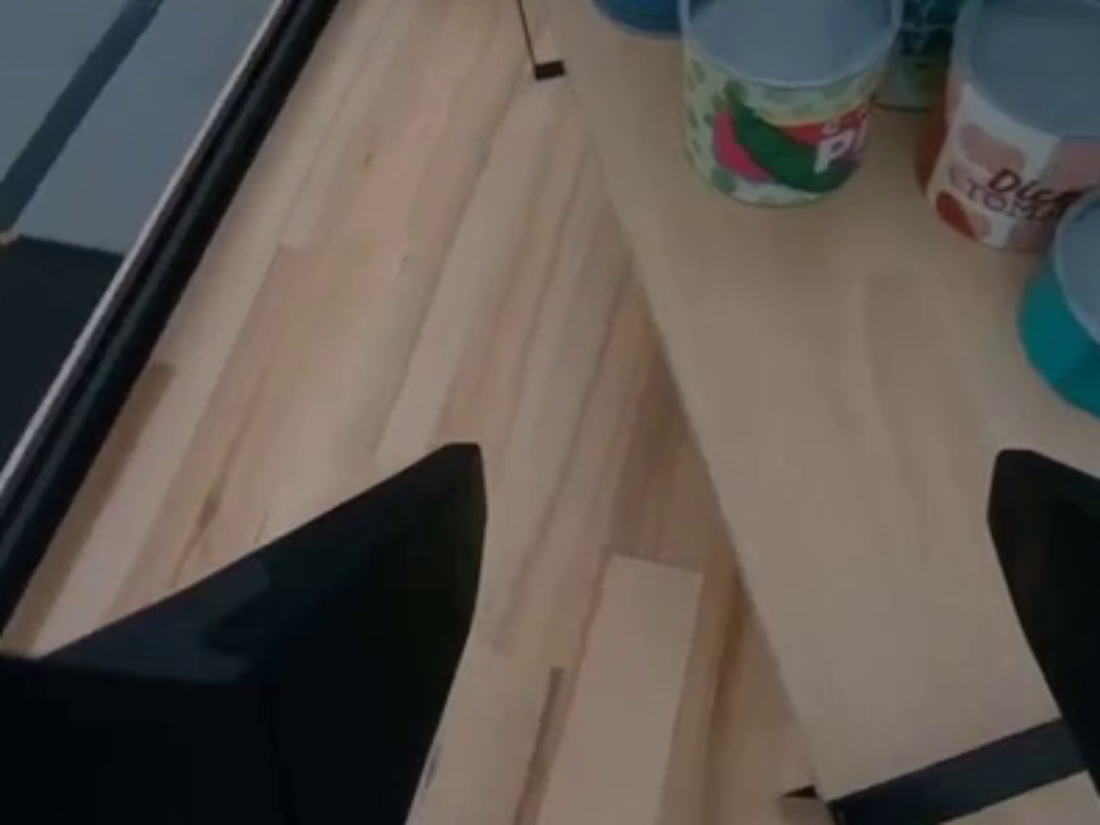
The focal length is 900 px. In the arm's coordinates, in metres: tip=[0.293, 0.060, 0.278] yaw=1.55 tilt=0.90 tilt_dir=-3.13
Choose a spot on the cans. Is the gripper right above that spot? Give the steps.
Cans: at (795, 59)
Where the gripper would land: (740, 772)
Gap right in the image ≈ 0.021 m
Gap up in the image ≈ 0.165 m
Image right, in the arm's axes = (cos(yaw), sin(yaw)) = (cos(1.55), sin(1.55)) = (0.021, 1.000)
Image up, in the arm's axes = (-sin(yaw), cos(yaw)) = (-1.000, 0.021)
Move = gap right × image right + gap up × image up = 0.021 × (0.021, 1.000) + 0.165 × (-1.000, 0.021) = (-0.165, 0.024) m
Goal = tip + move = (0.293, 0.060) + (-0.165, 0.024) = (0.128, 0.084) m
Length of the move = √((-0.165)² + 0.024²) = 0.167 m
Lined up (within 0.02 m)? 0.167 ≥ 0.02, so no
